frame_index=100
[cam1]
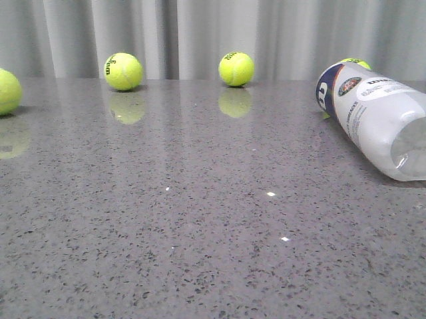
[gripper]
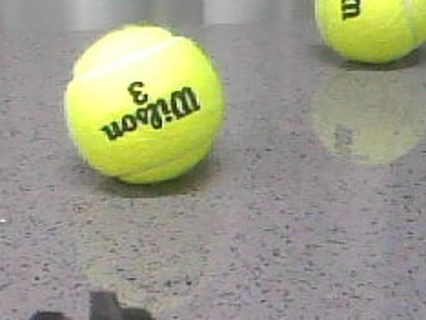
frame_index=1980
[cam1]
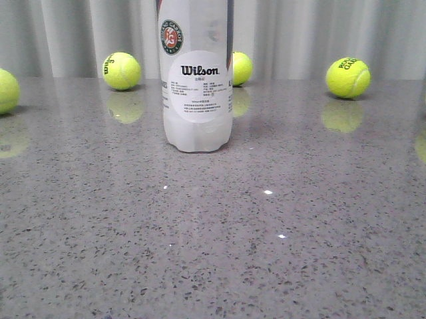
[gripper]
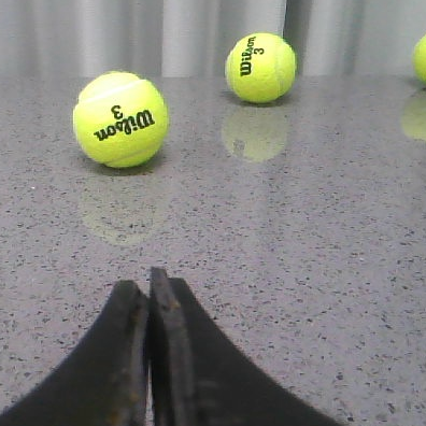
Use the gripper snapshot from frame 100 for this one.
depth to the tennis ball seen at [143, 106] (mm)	358
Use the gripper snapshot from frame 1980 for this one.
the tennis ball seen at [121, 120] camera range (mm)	351
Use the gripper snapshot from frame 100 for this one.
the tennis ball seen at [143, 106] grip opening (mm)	67
